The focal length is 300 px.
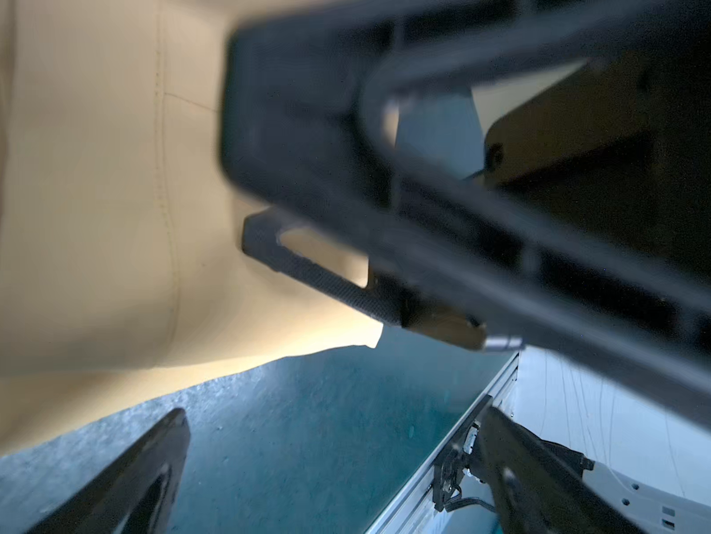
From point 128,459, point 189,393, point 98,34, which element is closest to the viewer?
point 128,459

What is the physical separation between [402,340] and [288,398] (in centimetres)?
13.6

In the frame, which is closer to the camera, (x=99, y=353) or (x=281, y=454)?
(x=99, y=353)

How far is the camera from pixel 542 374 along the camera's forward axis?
0.68 meters

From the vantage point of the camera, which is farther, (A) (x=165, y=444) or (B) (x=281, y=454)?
(B) (x=281, y=454)

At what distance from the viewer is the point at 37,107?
0.269 ft

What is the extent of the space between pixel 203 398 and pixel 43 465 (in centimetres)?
5.8

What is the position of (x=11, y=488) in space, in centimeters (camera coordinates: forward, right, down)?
(9.5, -11.8, 7.1)

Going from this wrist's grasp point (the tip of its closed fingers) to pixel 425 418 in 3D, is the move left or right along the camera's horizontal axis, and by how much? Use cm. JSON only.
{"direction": "right", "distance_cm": 8.6}

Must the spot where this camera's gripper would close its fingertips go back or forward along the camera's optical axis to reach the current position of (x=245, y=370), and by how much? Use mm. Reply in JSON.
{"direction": "forward", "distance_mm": 65}

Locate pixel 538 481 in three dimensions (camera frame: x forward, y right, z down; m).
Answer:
(0.076, 0.043, 0.047)

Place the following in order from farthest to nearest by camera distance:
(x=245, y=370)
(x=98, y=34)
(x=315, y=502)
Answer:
(x=315, y=502), (x=245, y=370), (x=98, y=34)

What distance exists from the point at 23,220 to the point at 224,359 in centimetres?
8.7

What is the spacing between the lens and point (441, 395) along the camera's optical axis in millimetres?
380

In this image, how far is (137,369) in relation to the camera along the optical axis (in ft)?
0.35

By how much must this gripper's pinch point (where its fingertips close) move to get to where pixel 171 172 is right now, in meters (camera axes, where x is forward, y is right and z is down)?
(0.018, -0.065, -0.083)

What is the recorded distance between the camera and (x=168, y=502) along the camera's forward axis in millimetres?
83

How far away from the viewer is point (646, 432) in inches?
23.27

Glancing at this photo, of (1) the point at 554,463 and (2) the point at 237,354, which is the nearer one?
(1) the point at 554,463

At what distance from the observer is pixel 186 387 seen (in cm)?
13.6

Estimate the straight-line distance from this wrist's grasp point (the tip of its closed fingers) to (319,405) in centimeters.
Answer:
12.5

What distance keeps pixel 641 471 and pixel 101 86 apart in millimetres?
887

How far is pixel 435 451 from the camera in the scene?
38.8 centimetres

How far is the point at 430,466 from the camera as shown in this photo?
0.38 m

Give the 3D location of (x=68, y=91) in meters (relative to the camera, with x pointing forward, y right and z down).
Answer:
(0.087, -0.092, -0.052)

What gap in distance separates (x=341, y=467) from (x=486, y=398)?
361 millimetres

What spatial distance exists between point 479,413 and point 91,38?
54.8cm
